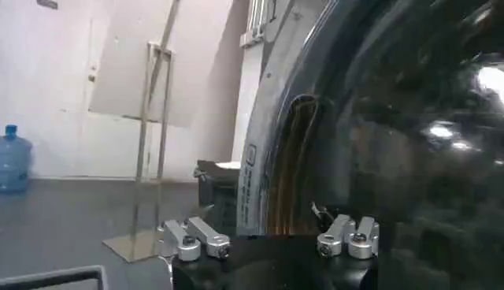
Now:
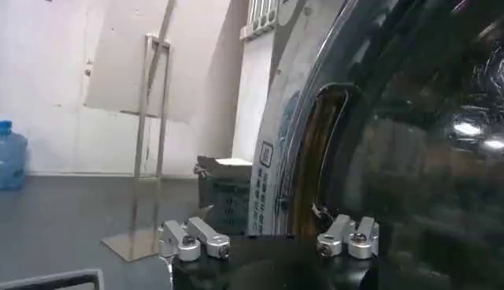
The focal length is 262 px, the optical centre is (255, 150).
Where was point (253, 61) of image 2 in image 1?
[251, 67]
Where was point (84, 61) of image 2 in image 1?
[88, 66]
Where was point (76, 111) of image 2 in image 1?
[80, 116]
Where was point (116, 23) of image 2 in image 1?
[120, 32]
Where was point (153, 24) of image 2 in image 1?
[155, 33]
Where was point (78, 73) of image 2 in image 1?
[82, 79]
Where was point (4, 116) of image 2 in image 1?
[8, 120]
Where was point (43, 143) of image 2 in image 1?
[47, 147]
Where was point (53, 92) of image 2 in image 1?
[57, 97]
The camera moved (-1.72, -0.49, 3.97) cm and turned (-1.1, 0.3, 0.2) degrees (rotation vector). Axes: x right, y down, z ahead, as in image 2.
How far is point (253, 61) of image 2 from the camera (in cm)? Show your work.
Match in image 1: (251, 67)
Lens distortion: small
Without the rotation = (251, 67) rotated by (1.1, -0.3, -0.2) degrees = (249, 61)
Disparity in x = 249 - 253 = -4 px, too small to triangulate
Depth: about 199.3 cm
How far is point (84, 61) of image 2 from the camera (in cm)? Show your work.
Match in image 1: (88, 66)
Lens distortion: small
Without the rotation = (88, 66) rotated by (1.1, -0.3, -0.2) degrees = (85, 61)
Disparity in x = 85 - 84 = 1 px, too small to triangulate
Depth: about 280.7 cm
